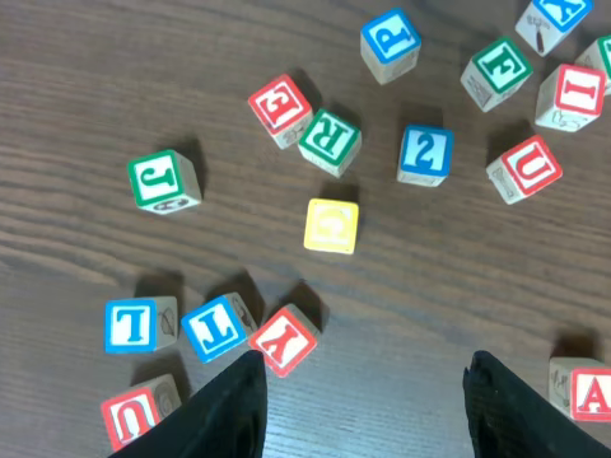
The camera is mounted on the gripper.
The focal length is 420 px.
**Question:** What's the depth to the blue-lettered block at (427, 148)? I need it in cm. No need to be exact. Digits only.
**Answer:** 25

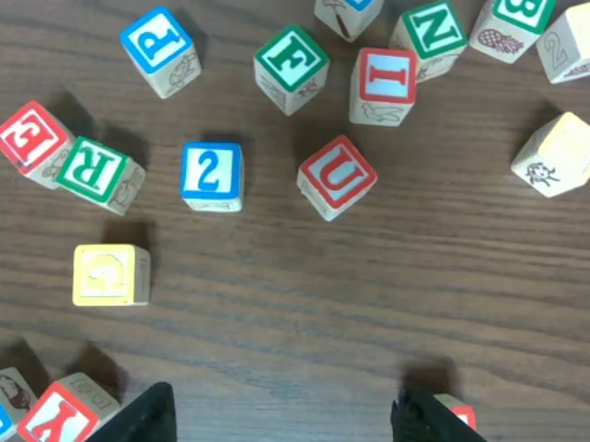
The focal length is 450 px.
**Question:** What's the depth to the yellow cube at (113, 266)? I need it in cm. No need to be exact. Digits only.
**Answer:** 22

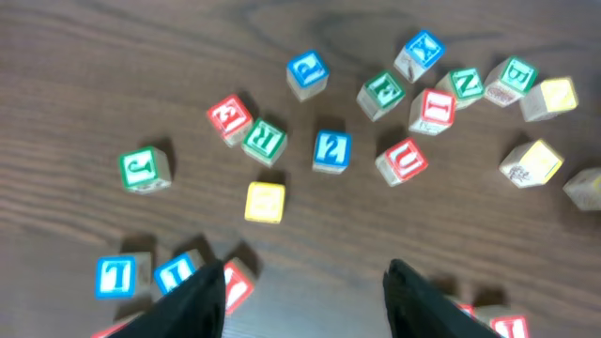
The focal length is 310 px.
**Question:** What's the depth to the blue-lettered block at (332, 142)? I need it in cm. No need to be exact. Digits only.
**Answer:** 27

